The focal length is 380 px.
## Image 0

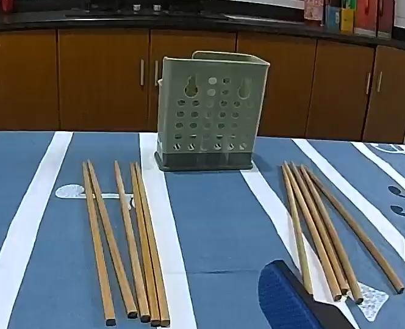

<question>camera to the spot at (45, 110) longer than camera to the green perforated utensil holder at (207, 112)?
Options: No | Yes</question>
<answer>Yes</answer>
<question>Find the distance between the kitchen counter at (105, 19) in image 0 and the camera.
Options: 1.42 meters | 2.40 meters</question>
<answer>1.42 meters</answer>
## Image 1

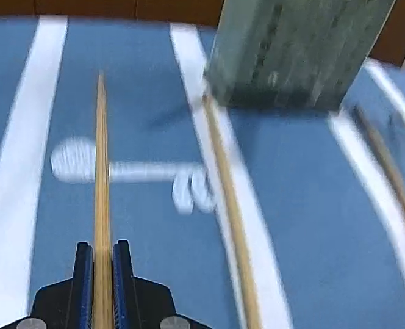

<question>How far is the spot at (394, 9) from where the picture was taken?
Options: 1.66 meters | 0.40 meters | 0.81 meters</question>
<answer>1.66 meters</answer>
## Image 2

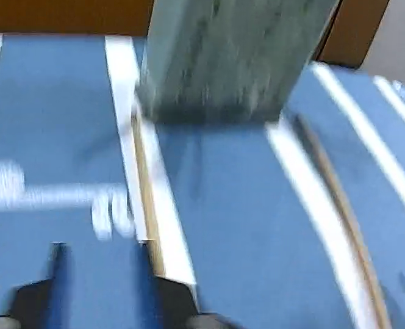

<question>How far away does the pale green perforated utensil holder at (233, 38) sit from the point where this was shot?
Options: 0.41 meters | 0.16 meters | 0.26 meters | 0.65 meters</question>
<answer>0.26 meters</answer>
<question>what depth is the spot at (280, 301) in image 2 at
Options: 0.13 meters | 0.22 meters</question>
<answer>0.22 meters</answer>
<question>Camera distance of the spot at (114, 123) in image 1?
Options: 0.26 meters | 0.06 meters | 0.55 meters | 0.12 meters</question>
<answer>0.26 meters</answer>
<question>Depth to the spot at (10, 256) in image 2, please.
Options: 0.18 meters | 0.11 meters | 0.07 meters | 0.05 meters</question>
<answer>0.18 meters</answer>
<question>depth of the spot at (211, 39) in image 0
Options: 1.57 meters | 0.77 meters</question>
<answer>1.57 meters</answer>
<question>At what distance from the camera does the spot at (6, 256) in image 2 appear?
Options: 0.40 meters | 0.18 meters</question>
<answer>0.18 meters</answer>
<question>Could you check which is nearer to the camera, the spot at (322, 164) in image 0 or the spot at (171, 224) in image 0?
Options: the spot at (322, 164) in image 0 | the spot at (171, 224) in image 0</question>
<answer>the spot at (171, 224) in image 0</answer>
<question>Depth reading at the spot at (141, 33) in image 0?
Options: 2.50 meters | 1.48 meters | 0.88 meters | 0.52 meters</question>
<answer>1.48 meters</answer>
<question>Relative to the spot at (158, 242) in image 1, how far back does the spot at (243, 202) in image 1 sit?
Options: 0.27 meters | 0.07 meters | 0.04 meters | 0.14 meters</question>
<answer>0.04 meters</answer>
